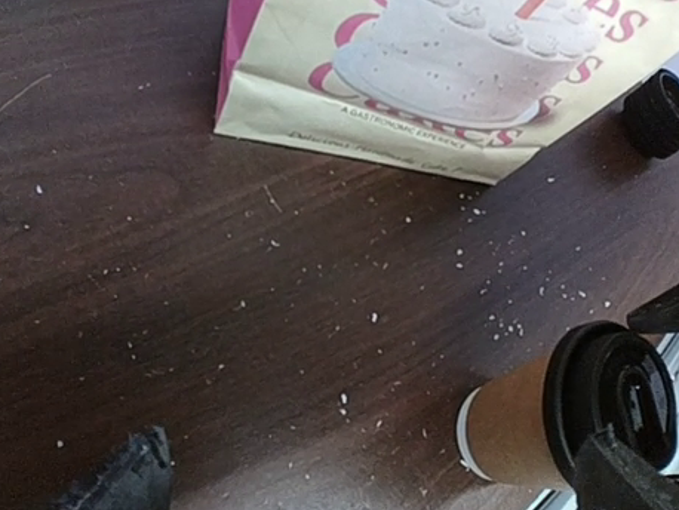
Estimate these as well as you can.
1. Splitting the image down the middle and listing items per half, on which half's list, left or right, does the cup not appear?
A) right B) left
B)
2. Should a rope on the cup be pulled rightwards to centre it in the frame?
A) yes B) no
B)
